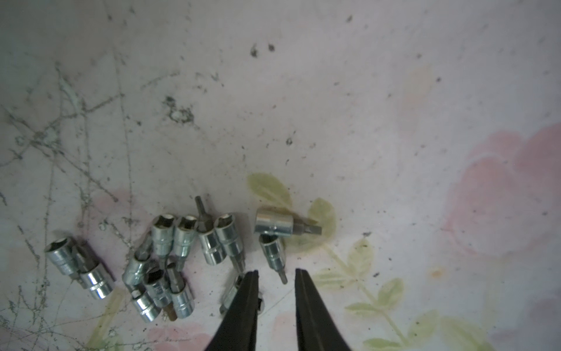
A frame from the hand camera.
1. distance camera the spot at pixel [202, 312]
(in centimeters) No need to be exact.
About 13 centimeters
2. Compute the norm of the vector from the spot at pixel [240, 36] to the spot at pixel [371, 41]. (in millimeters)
About 47 millimeters
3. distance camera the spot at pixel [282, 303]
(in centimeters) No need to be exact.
About 13 centimeters
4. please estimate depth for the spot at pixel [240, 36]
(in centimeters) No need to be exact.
About 7 centimeters
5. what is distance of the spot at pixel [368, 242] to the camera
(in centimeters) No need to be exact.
About 10 centimeters
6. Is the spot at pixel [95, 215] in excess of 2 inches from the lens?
Yes
